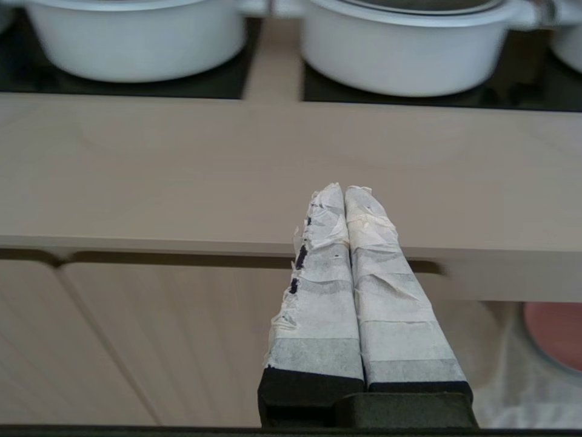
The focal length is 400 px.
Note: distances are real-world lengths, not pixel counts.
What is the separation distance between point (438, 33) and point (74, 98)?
0.500 meters

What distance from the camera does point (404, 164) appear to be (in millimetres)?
462

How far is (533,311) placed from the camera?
0.773 meters

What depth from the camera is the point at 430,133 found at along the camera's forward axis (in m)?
0.508

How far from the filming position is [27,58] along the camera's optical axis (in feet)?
2.130

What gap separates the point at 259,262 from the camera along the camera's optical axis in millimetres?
393

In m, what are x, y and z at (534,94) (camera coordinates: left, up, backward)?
(-0.376, 0.191, -0.588)

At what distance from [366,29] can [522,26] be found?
0.894ft

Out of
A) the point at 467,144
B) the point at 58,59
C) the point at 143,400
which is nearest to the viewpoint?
the point at 467,144

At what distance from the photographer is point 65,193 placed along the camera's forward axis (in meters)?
0.428

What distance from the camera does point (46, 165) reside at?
1.519ft

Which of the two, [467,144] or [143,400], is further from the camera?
[143,400]

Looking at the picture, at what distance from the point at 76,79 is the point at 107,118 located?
0.134 m

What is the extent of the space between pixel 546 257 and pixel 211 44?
52.2 centimetres

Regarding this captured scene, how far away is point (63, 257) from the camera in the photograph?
1.360 ft

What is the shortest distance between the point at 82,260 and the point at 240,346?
21.2cm

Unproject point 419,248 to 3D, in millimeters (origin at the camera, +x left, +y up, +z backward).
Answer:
(-124, -29, -372)

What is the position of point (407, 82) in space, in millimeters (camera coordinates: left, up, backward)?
(-165, 191, -550)

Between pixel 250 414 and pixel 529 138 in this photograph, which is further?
pixel 250 414

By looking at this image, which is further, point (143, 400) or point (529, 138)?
point (143, 400)

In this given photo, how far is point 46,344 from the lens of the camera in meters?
0.520

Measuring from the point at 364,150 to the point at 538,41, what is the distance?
1.716 ft

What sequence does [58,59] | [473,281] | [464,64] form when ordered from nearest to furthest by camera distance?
1. [473,281]
2. [464,64]
3. [58,59]
